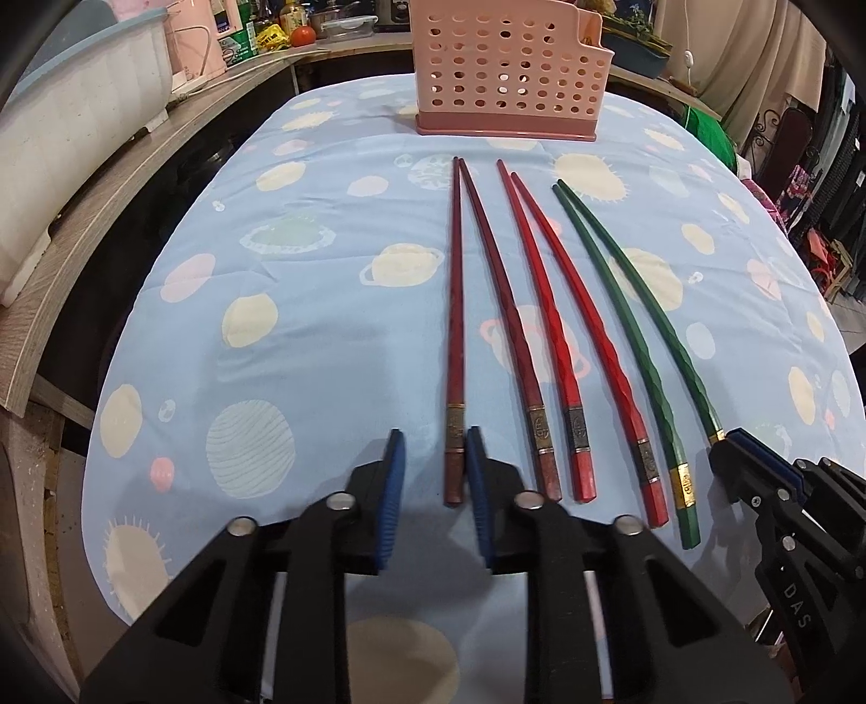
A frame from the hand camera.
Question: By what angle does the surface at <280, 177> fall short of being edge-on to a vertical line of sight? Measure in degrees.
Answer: 90 deg

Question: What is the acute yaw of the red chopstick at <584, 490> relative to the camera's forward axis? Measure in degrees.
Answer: 3 deg

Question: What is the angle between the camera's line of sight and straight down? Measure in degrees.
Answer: 29 deg

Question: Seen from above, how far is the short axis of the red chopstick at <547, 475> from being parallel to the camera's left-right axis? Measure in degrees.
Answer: 6 deg

